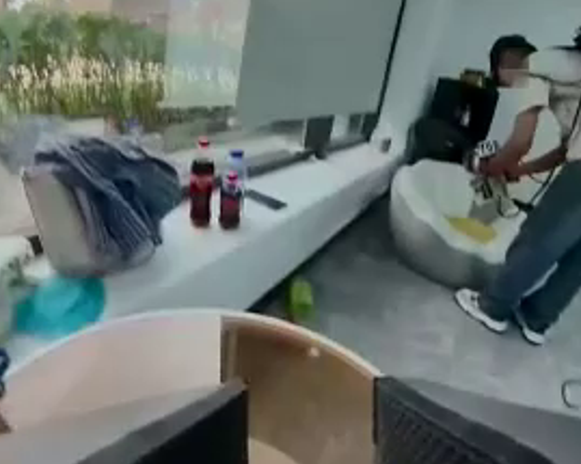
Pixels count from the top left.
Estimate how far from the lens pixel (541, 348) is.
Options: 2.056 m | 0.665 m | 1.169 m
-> 1.169 m
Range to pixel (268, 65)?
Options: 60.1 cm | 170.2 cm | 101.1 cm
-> 101.1 cm
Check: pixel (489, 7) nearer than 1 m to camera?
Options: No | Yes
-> No
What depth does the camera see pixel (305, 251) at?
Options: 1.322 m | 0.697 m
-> 1.322 m
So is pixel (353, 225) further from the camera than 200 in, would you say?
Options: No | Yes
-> No
